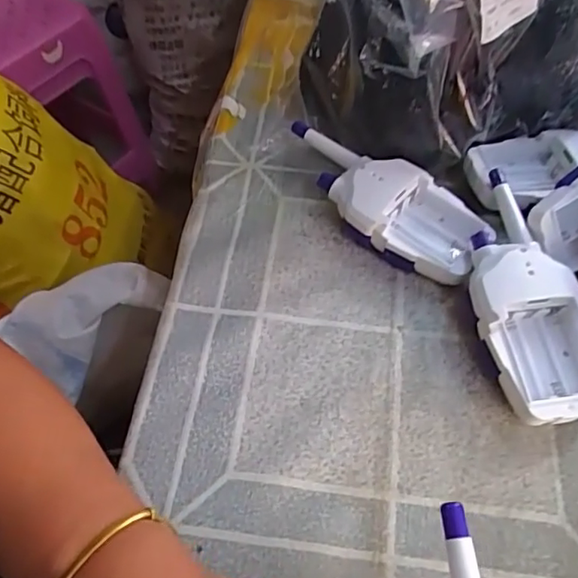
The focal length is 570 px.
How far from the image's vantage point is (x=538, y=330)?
337 millimetres

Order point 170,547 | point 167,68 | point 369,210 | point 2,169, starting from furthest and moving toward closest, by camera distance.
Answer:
point 167,68 > point 2,169 > point 369,210 > point 170,547

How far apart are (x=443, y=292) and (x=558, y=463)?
0.122 m

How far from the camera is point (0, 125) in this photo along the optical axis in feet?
2.330

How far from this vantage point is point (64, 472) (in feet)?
0.858

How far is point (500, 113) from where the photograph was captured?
399 mm

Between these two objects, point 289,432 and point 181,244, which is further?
point 181,244

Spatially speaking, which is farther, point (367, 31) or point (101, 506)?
point (367, 31)

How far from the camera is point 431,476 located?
305 millimetres

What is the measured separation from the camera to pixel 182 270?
1.261 feet

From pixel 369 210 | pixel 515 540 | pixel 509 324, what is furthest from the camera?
pixel 369 210

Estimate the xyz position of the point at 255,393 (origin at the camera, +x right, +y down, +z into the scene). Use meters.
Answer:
(-0.020, 0.062, 0.334)

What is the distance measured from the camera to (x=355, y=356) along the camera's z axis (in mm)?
348

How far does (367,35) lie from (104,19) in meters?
1.110

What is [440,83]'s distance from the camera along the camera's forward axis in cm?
37.5

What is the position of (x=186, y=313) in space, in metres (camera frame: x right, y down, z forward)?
(-0.067, 0.016, 0.367)

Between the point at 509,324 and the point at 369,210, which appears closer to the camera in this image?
the point at 509,324

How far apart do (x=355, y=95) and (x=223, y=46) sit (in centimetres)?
85.4

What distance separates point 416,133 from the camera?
39.2 cm

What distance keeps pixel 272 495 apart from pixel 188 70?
1.092 meters

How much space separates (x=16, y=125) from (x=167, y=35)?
0.503 metres

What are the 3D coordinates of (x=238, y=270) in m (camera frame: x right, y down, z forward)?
(-0.034, -0.012, 0.385)

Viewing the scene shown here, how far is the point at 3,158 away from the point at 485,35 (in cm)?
60.0
